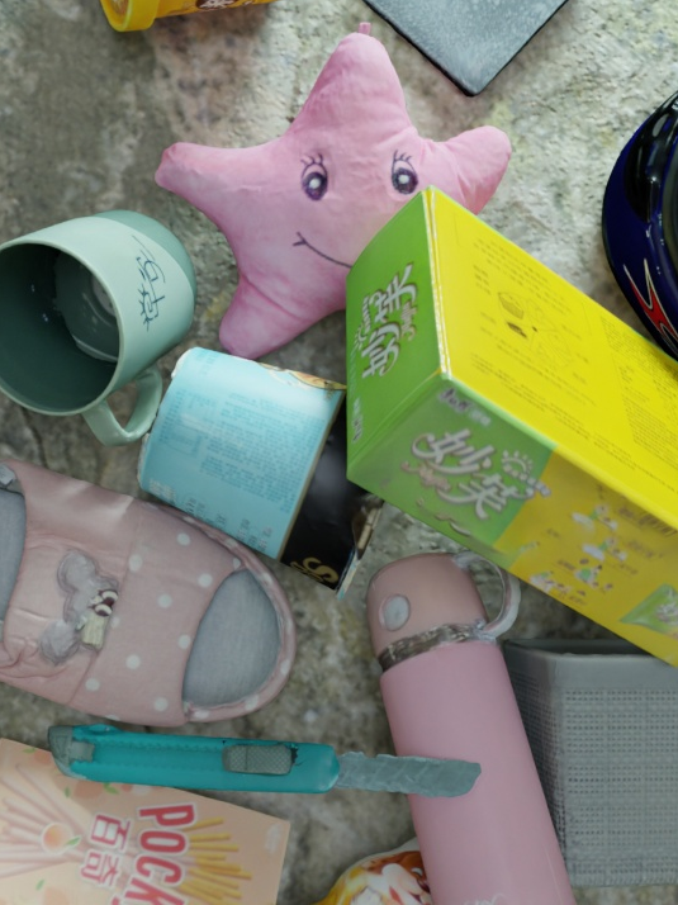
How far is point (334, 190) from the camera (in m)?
0.585
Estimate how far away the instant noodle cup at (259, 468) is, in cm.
59.3
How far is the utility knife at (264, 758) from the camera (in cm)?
55.9
